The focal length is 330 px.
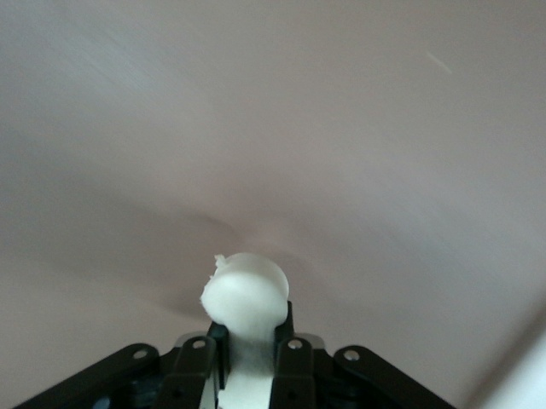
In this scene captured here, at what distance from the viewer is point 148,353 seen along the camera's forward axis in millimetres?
111

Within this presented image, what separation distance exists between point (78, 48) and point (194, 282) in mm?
136

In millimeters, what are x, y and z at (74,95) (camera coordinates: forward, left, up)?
(165, 101, 57)

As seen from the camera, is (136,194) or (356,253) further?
(356,253)

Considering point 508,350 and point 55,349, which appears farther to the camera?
point 508,350

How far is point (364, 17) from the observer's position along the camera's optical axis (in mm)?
172

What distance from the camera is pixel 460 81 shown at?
0.602ft

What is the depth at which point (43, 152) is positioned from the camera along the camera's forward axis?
169 millimetres

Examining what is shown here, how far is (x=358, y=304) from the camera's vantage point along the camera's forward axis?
20.6 cm

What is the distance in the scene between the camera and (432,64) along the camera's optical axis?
0.180 m

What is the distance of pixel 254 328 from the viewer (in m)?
0.131

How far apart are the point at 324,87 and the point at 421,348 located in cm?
17.7

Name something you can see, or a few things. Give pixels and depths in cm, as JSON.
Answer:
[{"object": "bun", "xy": [246, 290], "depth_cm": 13.1}]

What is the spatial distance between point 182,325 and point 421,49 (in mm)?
207

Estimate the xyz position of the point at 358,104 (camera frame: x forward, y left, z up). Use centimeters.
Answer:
(18.1, -4.5, 5.7)

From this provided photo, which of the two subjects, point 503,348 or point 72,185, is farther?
point 503,348

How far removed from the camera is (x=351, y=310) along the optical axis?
0.206m

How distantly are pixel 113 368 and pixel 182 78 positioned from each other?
13.4 cm
